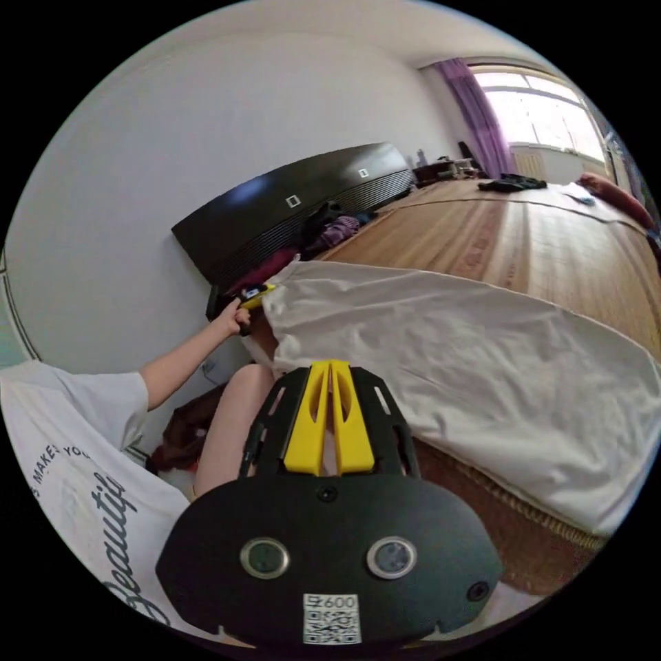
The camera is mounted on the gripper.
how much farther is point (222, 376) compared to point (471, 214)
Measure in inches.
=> 60.4 in
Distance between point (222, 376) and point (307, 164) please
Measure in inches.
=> 122.9 in
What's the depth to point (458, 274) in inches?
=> 25.0 in
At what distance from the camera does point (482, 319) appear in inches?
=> 16.6 in
